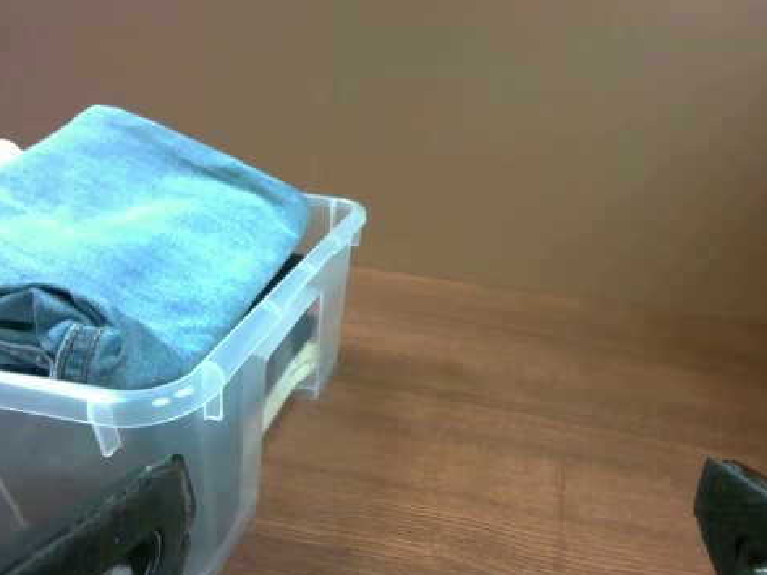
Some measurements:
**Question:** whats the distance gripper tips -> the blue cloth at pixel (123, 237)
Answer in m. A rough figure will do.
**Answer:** 0.29 m.

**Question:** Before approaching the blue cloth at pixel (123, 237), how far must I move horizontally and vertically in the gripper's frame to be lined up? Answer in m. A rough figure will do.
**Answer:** Left by 0.20 m, then down by 0.03 m.

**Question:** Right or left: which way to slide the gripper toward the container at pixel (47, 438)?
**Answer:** Left.

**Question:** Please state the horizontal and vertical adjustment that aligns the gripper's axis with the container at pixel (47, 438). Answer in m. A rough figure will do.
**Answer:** Left by 0.16 m, then down by 0.06 m.

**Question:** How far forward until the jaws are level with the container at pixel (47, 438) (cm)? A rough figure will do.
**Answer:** 8 cm.

